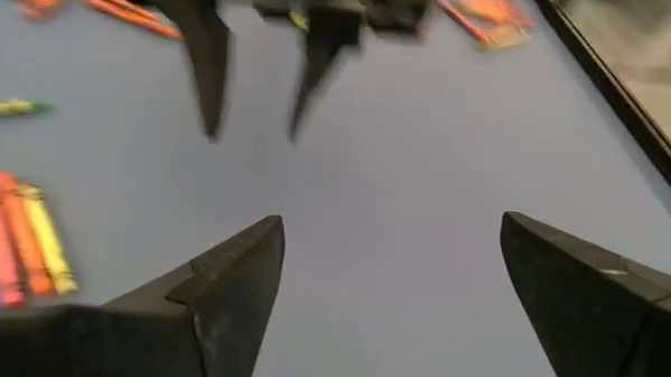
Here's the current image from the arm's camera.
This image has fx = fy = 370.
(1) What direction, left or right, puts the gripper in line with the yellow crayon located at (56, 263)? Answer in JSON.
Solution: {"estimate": "left"}
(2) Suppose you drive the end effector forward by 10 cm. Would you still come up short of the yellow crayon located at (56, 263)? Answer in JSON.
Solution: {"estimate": false}
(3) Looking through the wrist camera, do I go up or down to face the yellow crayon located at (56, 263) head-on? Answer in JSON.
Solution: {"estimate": "down"}
